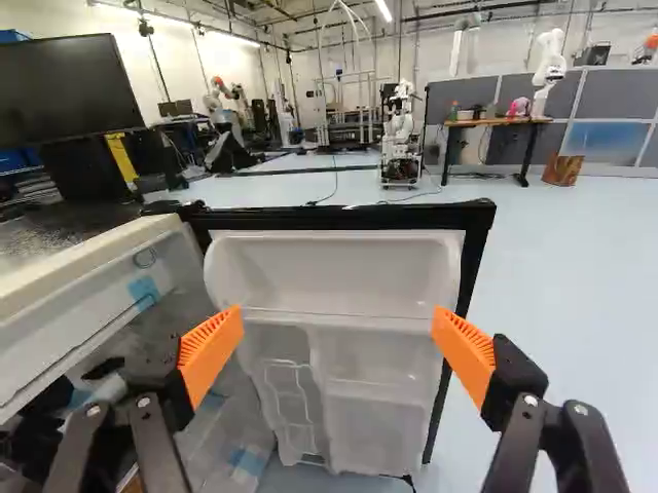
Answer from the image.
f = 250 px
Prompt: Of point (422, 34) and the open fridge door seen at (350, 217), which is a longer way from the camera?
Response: Point (422, 34).

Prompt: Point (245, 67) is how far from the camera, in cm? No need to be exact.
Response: Around 733 cm.

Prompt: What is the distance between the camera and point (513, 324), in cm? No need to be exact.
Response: Around 119 cm.

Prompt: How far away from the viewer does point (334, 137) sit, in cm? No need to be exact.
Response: Around 632 cm.

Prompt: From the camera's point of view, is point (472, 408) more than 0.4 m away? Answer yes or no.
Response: Yes.

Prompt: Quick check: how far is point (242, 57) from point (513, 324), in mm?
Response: Around 9342 mm.

